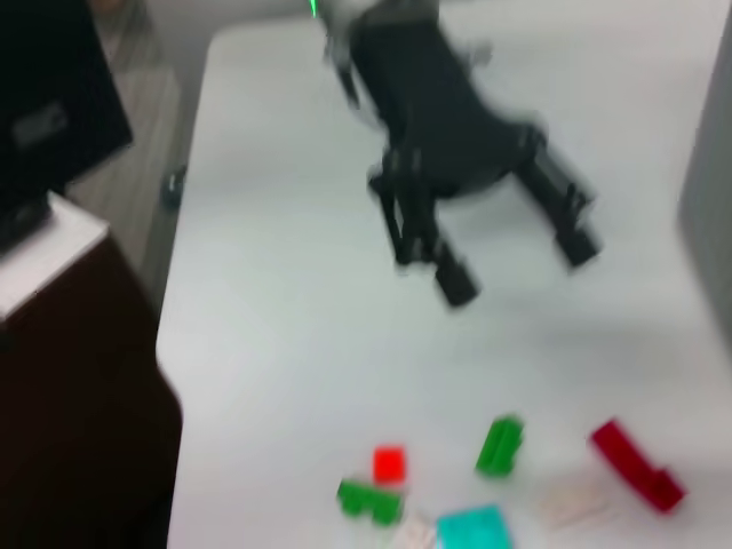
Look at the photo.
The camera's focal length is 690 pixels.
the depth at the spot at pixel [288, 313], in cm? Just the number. 42.5
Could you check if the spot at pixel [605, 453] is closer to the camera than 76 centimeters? yes
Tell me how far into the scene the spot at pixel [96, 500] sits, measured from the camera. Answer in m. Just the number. 0.935
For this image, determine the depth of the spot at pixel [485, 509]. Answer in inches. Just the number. 13.1
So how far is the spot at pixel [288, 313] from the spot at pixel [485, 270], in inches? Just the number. 4.9
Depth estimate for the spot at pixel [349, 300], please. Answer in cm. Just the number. 42.6
